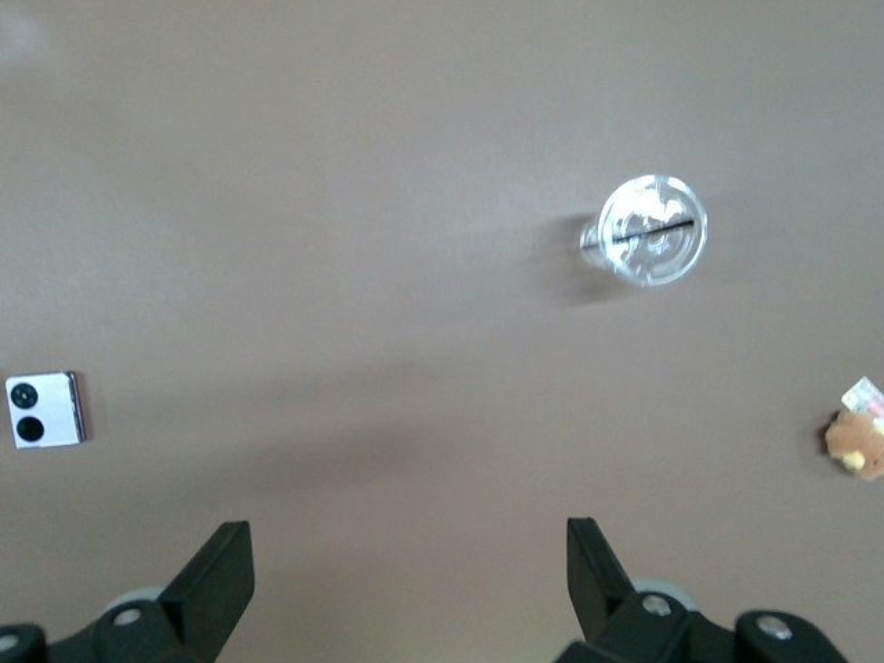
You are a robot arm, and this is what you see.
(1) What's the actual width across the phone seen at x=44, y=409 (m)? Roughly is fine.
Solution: 0.08
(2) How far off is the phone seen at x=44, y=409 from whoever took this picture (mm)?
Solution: 618
